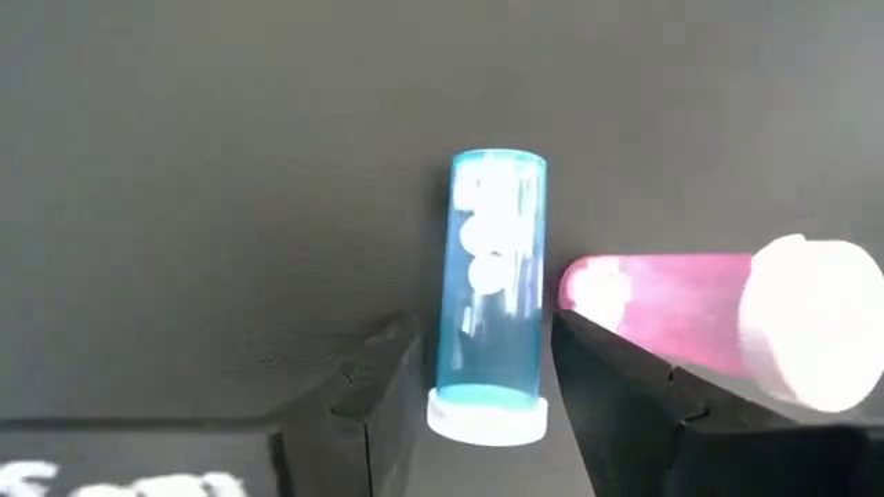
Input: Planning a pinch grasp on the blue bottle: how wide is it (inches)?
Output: 0.8
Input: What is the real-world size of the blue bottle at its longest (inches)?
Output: 2.4
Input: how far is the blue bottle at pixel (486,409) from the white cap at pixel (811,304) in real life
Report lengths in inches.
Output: 2.3
